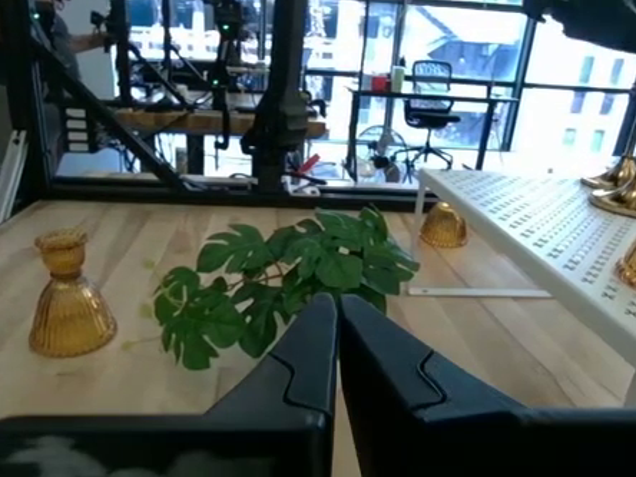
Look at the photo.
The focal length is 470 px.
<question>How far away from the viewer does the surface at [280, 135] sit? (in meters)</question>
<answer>0.707 m</answer>
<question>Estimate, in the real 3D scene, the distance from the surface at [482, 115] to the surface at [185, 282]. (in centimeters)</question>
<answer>356.5 cm</answer>
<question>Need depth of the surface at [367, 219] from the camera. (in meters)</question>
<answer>0.352 m</answer>
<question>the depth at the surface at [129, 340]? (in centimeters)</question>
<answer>39.3 cm</answer>
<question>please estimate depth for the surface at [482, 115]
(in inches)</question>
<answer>139.2 in</answer>
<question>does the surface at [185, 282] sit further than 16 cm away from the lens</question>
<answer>yes</answer>
